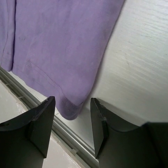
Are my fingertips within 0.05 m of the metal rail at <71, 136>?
No.
